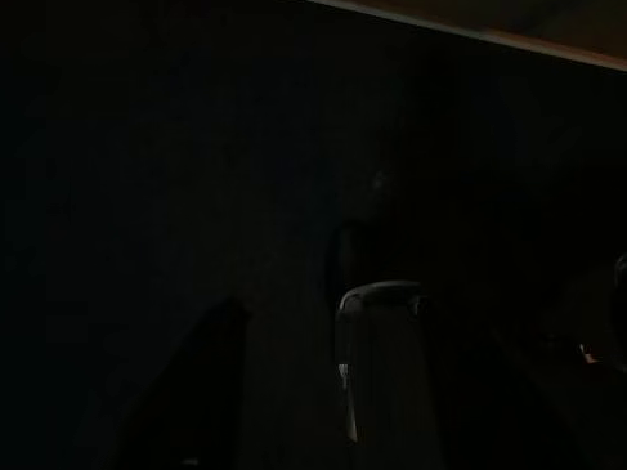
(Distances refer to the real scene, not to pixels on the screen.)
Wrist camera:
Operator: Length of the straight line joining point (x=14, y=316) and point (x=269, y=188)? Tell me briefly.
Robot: About 32.9 cm.
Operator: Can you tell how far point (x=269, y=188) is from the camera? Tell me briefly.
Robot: Roughly 61.1 cm from the viewpoint.
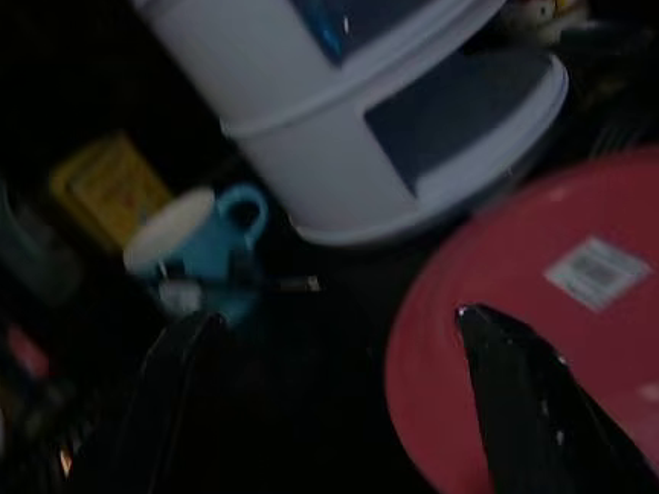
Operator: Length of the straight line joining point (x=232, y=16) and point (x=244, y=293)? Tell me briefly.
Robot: About 20.3 cm.
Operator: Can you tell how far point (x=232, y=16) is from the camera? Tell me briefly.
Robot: Roughly 35.4 cm from the viewpoint.
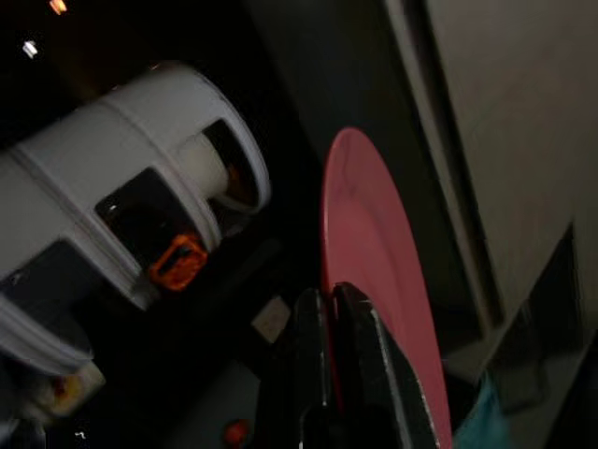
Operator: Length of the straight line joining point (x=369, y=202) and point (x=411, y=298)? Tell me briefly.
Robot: About 8.7 cm.
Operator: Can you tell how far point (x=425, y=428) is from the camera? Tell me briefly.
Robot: Roughly 6.6 cm from the viewpoint.
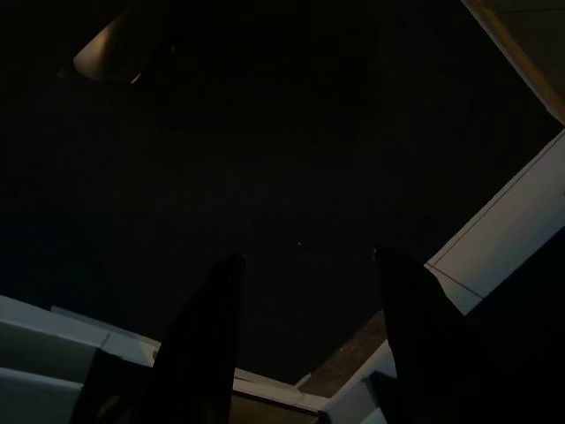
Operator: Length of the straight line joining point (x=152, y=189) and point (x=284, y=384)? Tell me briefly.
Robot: About 70.8 cm.
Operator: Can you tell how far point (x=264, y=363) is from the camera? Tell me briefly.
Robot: Roughly 98.0 cm from the viewpoint.
